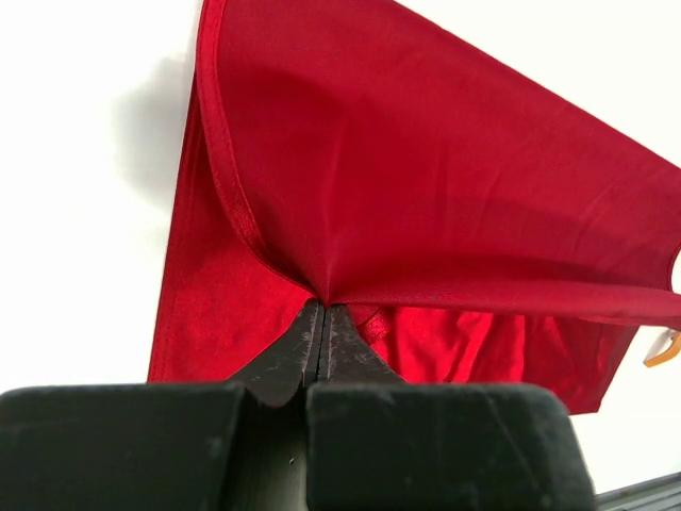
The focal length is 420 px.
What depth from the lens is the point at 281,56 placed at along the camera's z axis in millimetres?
195

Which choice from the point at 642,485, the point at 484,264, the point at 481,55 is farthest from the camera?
the point at 642,485

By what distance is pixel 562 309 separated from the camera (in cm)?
34.2

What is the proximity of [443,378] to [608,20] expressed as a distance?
0.877 feet

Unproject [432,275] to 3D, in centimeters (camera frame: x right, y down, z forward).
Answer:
(5.9, 0.9, 27.6)

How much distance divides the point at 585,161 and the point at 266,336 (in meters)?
0.263

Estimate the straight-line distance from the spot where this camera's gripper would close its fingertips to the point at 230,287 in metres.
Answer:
0.086

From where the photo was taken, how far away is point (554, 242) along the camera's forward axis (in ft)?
1.066

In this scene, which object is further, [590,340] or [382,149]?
[590,340]

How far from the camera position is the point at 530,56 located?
0.835 feet

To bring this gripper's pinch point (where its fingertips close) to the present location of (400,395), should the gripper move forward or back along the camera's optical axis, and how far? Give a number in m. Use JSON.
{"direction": "back", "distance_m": 0.116}

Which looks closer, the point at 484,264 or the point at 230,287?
the point at 230,287

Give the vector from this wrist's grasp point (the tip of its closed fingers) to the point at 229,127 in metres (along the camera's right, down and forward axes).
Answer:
(-0.047, -0.078, 0.041)

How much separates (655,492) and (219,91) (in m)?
0.786

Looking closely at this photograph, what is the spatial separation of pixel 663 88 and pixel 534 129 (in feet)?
0.452

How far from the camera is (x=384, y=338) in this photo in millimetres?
277

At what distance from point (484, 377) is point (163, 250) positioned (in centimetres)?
25.8

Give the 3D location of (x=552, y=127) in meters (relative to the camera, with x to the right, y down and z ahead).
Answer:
(0.142, -0.091, 0.281)

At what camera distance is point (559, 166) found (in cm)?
29.9

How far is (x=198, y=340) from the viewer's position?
0.713 feet

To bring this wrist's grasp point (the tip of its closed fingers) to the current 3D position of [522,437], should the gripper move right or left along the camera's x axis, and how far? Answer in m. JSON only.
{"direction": "right", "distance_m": 0.019}

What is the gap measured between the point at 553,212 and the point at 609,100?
0.286ft

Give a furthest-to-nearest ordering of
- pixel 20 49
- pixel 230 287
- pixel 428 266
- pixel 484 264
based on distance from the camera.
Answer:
1. pixel 484 264
2. pixel 428 266
3. pixel 230 287
4. pixel 20 49

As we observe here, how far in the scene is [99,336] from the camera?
20.1 cm

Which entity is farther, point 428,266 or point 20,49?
point 428,266

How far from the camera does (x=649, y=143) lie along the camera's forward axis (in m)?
0.334

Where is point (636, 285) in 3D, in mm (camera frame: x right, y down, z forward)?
(286, 24, 402)
